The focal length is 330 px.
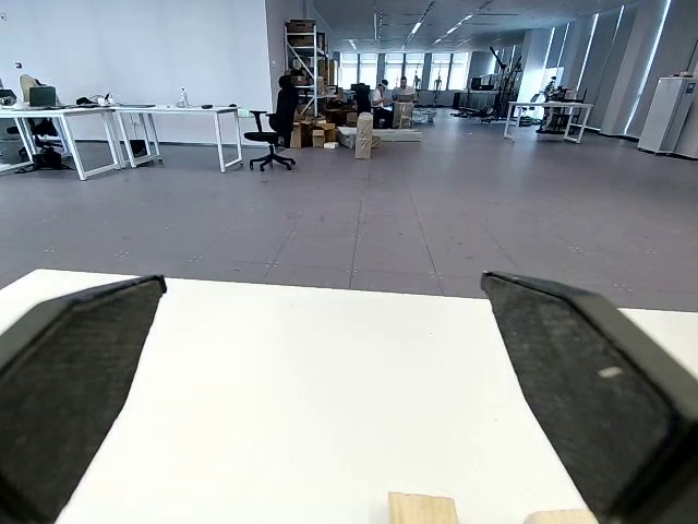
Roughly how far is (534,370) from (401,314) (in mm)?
302

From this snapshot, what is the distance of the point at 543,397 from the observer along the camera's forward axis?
0.072 meters

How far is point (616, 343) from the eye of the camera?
0.179 feet

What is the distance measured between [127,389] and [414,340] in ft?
0.940

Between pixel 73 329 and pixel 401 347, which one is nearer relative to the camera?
pixel 73 329

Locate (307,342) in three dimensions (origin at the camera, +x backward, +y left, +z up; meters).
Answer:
(-0.333, 0.042, -0.067)

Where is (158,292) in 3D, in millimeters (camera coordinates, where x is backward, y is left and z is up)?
(-94, 54, -5)

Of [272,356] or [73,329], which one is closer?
[73,329]

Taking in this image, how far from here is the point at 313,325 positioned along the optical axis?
0.354 m

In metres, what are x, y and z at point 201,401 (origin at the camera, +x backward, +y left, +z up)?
(-0.267, 0.118, -0.101)

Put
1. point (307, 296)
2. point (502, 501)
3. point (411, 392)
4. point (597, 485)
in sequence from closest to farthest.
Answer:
point (597, 485) → point (502, 501) → point (411, 392) → point (307, 296)

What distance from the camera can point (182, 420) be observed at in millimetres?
251

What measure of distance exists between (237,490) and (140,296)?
17.9 centimetres

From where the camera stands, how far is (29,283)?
440mm

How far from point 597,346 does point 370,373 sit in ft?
0.833

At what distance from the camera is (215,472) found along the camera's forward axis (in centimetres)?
21.8

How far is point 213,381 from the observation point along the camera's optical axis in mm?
285

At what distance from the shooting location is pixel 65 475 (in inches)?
2.49

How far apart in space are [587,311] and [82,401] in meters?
0.100

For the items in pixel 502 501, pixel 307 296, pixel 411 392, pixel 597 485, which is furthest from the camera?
pixel 307 296

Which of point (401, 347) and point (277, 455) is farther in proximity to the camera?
point (401, 347)

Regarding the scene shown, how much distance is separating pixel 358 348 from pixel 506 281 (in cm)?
25.5

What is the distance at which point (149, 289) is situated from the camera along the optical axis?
3.56 inches
